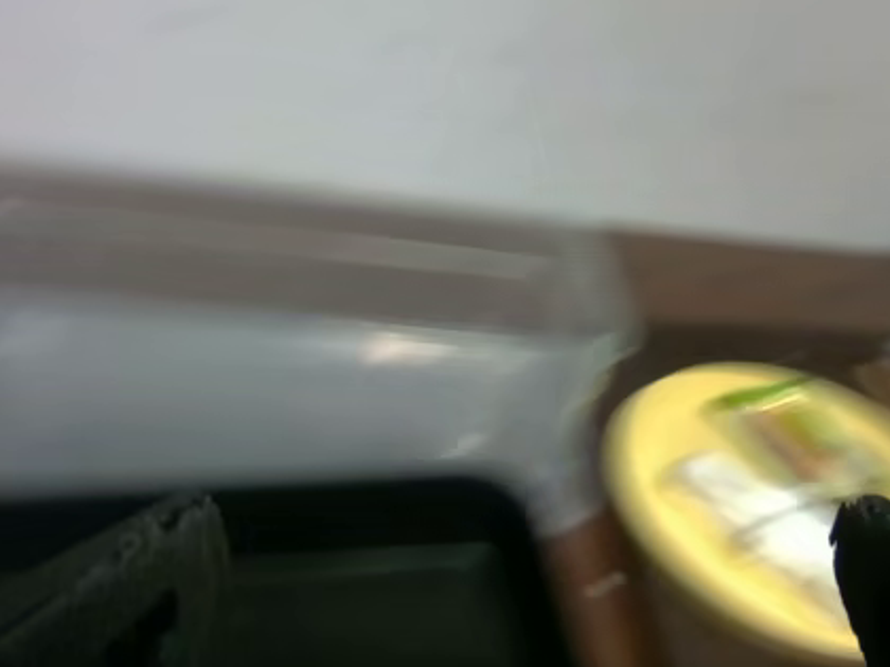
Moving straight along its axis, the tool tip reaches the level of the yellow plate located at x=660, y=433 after 0.23 meters.
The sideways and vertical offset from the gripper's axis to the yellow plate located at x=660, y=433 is 0.07 meters right and 0.16 meters down.
